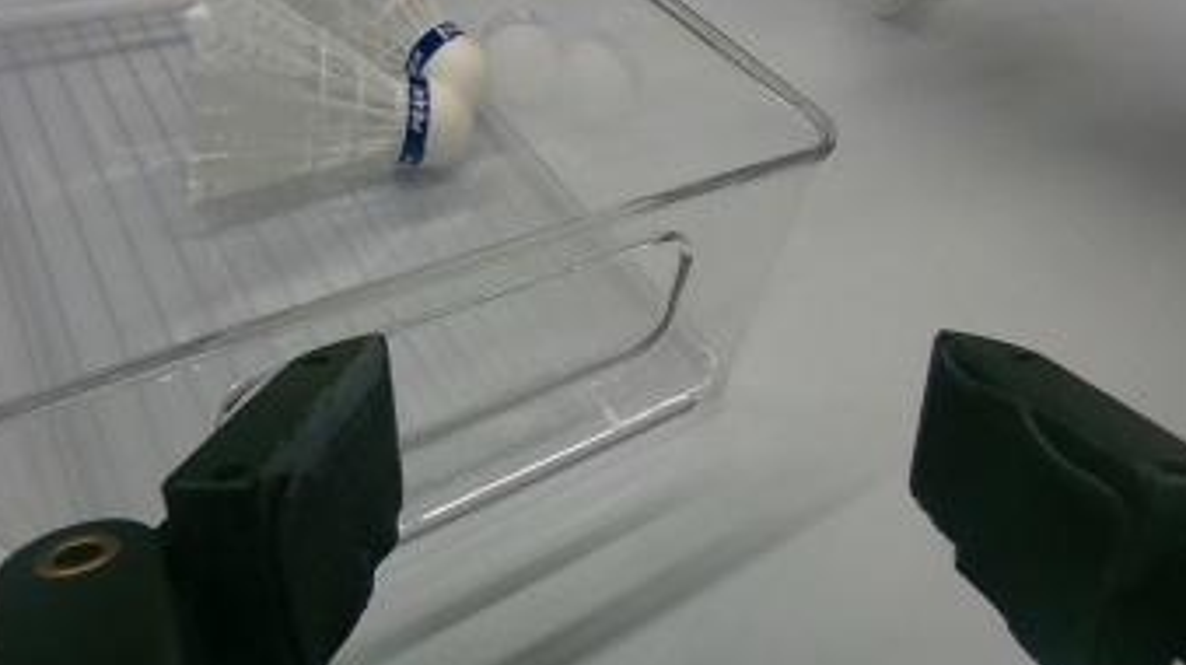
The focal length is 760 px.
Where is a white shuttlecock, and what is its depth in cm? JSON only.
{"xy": [302, 110], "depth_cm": 20.1}
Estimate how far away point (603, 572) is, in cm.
17.0
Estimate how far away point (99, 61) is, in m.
0.261
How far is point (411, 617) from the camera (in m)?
0.158
